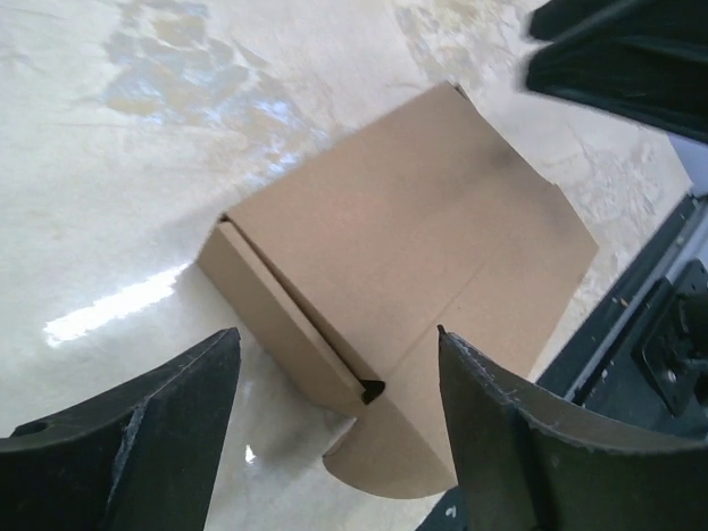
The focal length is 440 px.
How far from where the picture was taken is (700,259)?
48.5cm

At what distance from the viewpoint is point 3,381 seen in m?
0.164

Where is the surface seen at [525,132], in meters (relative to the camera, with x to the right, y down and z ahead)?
(0.154, -0.119, 0.394)

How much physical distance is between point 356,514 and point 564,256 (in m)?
0.178

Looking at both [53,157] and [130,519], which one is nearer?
[130,519]

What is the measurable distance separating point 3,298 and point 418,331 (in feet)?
0.536

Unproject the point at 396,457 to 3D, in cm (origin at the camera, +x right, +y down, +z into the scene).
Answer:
(1.6, 7.3, 16.7)

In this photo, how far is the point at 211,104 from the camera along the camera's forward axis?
24.0cm

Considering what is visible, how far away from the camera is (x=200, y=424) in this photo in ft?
0.367

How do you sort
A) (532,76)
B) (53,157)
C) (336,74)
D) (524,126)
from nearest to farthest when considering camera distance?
(532,76) → (53,157) → (336,74) → (524,126)

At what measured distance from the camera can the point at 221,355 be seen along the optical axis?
129 millimetres

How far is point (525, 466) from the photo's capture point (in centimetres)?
7.1

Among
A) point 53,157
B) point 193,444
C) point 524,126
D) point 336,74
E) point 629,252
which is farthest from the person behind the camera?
point 629,252

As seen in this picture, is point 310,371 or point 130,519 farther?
point 310,371

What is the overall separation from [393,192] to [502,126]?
0.215 meters

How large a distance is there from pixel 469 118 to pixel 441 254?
101 mm

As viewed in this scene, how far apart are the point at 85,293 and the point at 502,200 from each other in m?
0.209

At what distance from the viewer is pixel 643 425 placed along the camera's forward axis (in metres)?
0.353

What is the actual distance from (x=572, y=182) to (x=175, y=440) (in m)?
0.415

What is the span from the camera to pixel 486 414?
0.305ft

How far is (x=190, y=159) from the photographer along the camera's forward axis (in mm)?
225

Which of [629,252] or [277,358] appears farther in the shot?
[629,252]

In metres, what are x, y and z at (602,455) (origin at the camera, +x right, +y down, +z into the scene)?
(0.028, 0.022, 0.049)
